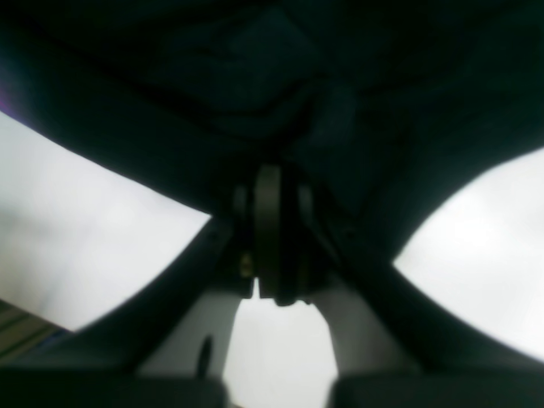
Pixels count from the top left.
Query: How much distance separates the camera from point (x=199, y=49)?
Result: Relative to the camera, point (x=199, y=49) sits at a depth of 0.151 m.
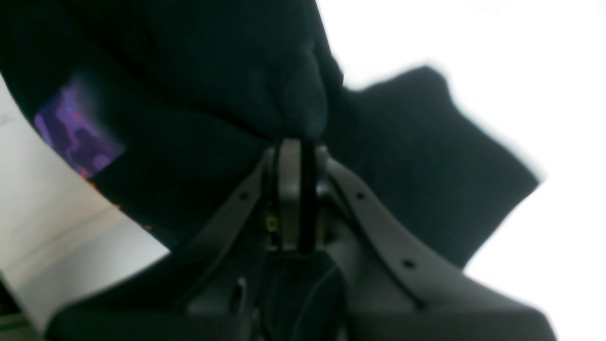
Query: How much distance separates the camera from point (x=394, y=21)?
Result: Relative to the camera, point (x=394, y=21) sits at a depth of 0.319 m.
